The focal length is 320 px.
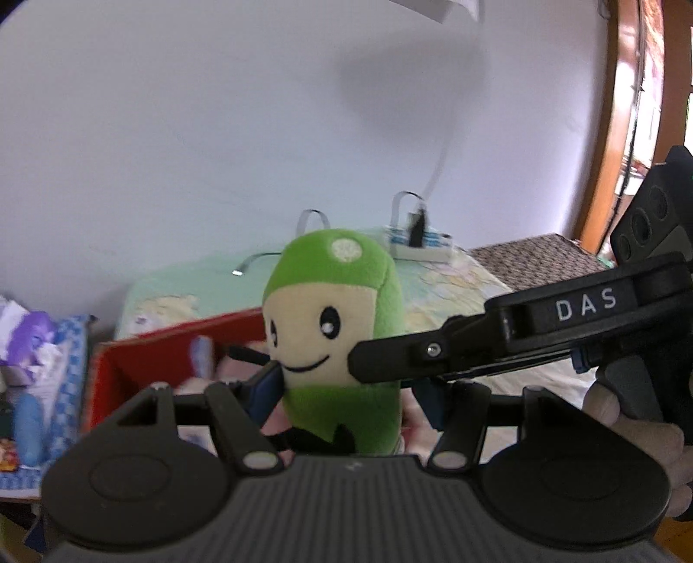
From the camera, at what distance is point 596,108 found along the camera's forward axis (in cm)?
91.6

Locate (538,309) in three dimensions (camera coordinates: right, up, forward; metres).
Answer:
(0.050, -0.006, 0.079)

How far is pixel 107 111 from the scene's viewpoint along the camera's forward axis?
1.335 feet

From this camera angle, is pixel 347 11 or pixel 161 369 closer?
pixel 161 369

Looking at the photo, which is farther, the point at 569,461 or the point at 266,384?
the point at 266,384

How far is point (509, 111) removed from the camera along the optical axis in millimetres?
780

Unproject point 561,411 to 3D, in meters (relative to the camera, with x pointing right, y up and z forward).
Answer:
(0.058, -0.035, 0.074)

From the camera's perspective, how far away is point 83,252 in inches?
20.51

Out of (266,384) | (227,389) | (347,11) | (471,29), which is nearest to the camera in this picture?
(227,389)

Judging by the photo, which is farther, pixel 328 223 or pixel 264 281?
pixel 328 223

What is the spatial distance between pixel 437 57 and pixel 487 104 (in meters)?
0.216

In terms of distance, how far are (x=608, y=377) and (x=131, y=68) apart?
74.8cm

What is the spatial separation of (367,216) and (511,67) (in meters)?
0.633

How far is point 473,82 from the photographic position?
688mm

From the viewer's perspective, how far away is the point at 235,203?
0.640 meters

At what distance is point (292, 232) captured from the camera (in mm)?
736

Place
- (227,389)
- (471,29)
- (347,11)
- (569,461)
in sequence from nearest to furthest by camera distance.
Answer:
(569,461)
(227,389)
(347,11)
(471,29)

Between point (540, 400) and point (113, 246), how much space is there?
0.766 metres

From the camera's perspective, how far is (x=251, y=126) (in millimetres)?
566

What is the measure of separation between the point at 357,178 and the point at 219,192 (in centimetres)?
31.9

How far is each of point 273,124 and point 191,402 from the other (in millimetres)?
629

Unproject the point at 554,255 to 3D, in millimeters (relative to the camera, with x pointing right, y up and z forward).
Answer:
(728, 125, 1038)

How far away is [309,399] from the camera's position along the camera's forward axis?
0.132 m
